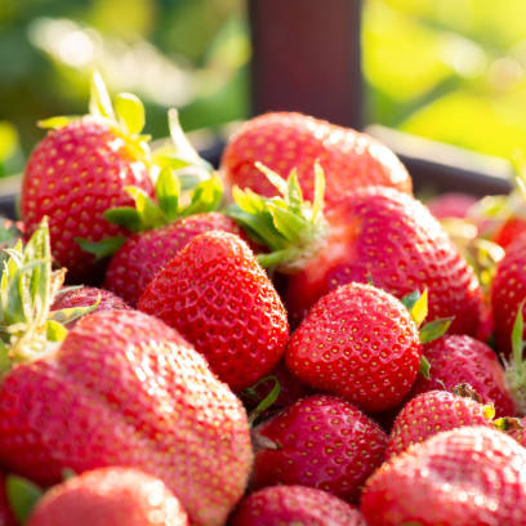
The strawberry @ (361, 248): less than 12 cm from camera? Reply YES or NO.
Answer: NO
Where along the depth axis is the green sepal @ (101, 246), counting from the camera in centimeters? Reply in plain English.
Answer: Seen from the camera, the green sepal @ (101, 246) lies at a depth of 31 cm.
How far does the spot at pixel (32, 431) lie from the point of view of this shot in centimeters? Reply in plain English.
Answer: From where the picture was taken, the spot at pixel (32, 431) is about 24 cm away.
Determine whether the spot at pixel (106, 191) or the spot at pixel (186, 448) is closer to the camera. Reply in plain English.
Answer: For the spot at pixel (106, 191) versus the spot at pixel (186, 448), closer to the camera is the spot at pixel (186, 448).
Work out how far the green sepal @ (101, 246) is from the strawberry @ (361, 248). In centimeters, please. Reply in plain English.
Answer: Measured in 3D, the distance from the green sepal @ (101, 246) to the strawberry @ (361, 248) is 6 cm.
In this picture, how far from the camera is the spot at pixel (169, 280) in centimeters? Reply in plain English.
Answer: The camera sees the spot at pixel (169, 280) at a depth of 27 cm.
